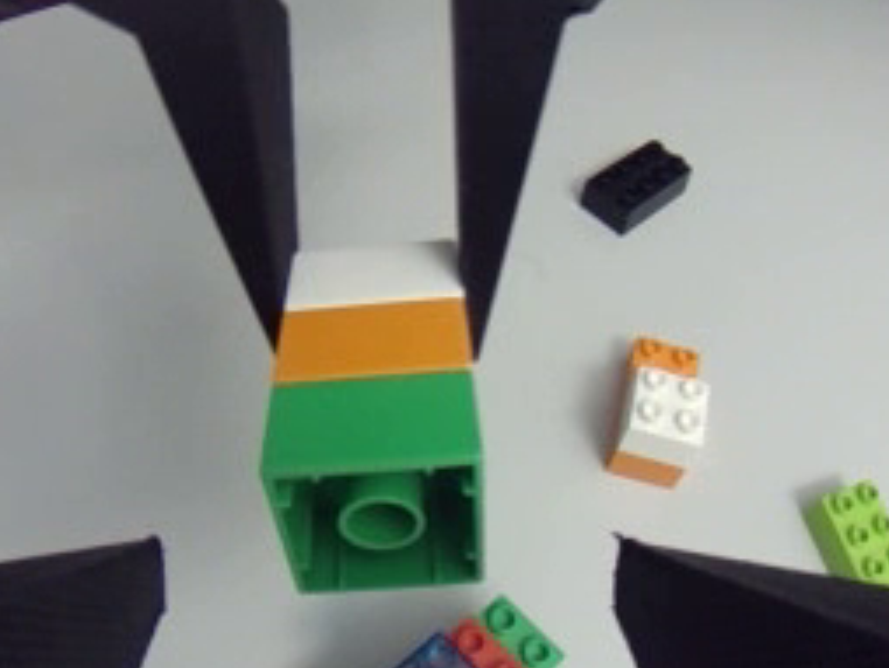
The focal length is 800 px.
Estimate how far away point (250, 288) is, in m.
0.141
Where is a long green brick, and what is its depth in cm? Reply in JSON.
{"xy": [855, 529], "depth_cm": 29.1}
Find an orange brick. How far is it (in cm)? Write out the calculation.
Position in the image: (372, 340)
Endpoints: (279, 349), (467, 332)
Apparent size = √((467 - 279)² + (349 - 332)²) = 189 px
Actual size ≈ 3.1 cm
Distance from the camera = focal length · actual size / apparent size = 800 · 3.1 / 189 = 13.1 cm
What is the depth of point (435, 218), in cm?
42.0
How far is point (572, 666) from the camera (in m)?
0.281
